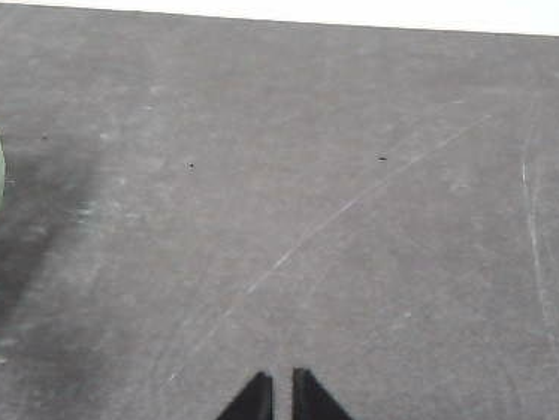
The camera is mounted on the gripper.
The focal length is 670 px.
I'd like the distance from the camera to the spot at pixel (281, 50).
61.8 centimetres
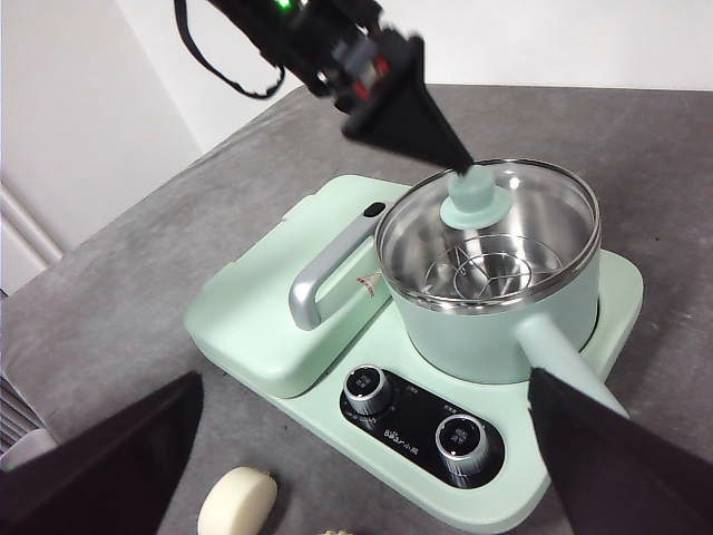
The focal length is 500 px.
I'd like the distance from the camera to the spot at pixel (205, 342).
46.2 centimetres
